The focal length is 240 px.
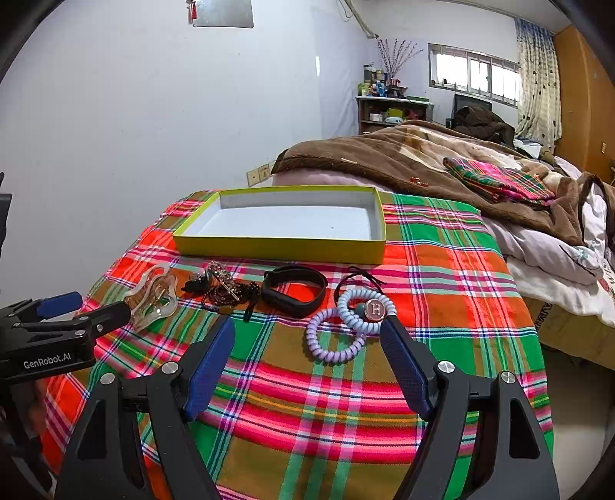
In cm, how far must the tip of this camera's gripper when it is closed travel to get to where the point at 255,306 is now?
11.3

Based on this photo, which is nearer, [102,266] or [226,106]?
[102,266]

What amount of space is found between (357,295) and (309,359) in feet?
0.250

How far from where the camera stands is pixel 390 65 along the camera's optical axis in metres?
1.764

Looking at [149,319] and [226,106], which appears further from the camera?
[226,106]

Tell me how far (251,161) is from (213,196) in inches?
37.69

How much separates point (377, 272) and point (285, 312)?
108mm

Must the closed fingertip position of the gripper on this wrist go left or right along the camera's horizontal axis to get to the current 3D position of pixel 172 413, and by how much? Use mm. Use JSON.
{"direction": "left", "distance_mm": 40}

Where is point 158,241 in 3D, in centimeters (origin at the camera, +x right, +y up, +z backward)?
(-24.8, 2.8, -34.4)

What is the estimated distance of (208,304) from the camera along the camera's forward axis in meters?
0.236

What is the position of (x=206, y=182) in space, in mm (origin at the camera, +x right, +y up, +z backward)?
(-483, 369, -1044)

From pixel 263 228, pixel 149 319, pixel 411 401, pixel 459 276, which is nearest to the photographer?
pixel 411 401

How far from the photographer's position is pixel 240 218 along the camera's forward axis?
37.7 centimetres

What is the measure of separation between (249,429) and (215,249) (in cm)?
22.0

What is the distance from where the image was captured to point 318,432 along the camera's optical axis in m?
0.131

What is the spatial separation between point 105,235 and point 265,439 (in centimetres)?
98.1

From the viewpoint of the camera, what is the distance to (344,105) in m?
1.786

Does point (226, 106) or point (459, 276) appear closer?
point (459, 276)

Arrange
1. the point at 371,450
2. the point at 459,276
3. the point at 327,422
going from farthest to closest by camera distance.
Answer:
the point at 459,276
the point at 327,422
the point at 371,450

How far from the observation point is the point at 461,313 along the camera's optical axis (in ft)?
0.623

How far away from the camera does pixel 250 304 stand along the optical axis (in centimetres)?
22.7

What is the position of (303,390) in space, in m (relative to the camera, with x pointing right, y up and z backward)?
(-0.001, -0.098, -0.158)

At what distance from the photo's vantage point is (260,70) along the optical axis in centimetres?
100.6

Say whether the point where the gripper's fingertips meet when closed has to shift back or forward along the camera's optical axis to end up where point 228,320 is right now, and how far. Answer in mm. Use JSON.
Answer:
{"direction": "back", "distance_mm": 23}

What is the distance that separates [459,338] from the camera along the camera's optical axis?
17.1cm

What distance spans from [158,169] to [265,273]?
0.902 m

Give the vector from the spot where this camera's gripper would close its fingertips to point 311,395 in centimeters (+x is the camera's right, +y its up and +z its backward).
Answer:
(0.3, -6.5, -2.5)
